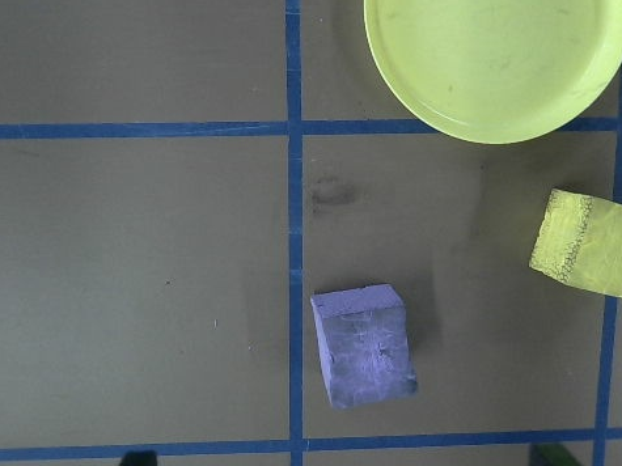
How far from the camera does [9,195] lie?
1.357ft

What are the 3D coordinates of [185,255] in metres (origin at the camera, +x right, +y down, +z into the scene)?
(-0.090, 0.016, 0.429)

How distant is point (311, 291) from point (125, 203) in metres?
0.15

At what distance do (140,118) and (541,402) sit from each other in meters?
0.36

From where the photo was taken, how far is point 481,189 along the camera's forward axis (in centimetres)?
43.7

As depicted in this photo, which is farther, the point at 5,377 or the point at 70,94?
the point at 5,377

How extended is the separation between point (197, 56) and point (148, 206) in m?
0.11

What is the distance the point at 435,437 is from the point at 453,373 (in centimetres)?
5.3

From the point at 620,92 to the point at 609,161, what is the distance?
1.93 inches

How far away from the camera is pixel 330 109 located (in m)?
0.42

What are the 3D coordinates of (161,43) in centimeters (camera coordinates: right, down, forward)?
(-10.1, -12.7, 40.6)

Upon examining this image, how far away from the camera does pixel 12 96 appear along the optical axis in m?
0.40

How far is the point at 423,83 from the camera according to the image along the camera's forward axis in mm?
419

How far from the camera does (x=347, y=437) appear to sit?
1.509ft

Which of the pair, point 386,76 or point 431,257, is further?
point 431,257

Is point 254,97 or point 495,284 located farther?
point 495,284

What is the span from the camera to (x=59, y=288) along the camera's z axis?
16.79 inches

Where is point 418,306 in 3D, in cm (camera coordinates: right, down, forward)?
(7.9, 5.5, 44.8)

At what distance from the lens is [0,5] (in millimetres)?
394

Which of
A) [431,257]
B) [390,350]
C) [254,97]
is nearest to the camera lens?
[390,350]

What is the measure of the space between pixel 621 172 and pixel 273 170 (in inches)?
9.91

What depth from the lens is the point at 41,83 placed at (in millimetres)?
404

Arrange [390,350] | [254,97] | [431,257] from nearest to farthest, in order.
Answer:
[390,350]
[254,97]
[431,257]
